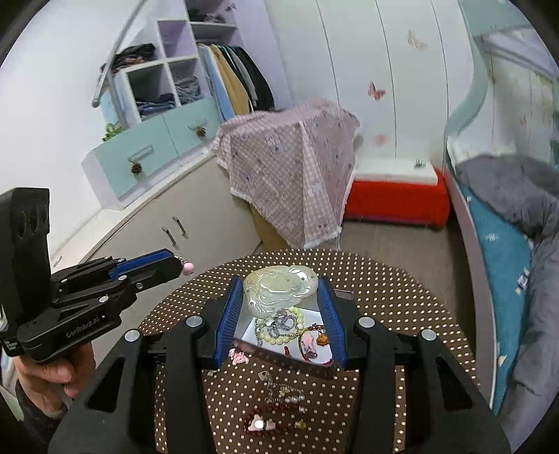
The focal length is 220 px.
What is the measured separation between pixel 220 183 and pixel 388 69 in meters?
1.281

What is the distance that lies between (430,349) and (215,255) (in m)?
1.111

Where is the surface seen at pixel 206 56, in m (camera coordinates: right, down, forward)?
(-0.412, -0.986, 0.895)

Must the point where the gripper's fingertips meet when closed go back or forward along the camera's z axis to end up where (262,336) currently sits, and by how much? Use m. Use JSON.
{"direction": "forward", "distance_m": 0.146}

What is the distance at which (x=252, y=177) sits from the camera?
109.2 centimetres

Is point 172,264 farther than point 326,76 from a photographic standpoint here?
No

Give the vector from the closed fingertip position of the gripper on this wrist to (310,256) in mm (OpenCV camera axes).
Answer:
(56, 14, 255)

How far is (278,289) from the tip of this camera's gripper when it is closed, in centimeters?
1.3

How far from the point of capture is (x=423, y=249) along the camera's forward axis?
1125 millimetres

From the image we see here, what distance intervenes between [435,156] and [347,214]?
0.810 metres

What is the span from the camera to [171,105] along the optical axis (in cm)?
83.7

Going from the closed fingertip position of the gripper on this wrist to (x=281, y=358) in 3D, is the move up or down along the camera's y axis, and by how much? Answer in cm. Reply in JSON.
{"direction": "down", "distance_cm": 10.5}

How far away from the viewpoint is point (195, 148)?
3.292ft

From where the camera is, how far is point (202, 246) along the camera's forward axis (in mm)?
1008

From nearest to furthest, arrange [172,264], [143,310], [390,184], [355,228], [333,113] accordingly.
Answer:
[172,264], [143,310], [333,113], [390,184], [355,228]

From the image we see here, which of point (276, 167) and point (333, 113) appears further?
point (333, 113)

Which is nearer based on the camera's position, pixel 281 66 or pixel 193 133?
pixel 193 133

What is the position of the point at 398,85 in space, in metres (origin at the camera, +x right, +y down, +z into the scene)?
(0.777, -0.924, 1.012)

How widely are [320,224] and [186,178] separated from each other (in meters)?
0.640

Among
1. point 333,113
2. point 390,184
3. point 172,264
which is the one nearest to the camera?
point 172,264

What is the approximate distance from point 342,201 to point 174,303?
3.571 feet

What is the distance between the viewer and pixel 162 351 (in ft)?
0.209

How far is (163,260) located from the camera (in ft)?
0.476

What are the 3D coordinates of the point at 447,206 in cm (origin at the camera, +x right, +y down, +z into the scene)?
(105.2, -13.5, 103.7)

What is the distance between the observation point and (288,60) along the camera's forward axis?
118.9 centimetres

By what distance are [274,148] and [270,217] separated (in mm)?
385

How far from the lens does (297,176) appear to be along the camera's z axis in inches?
37.48
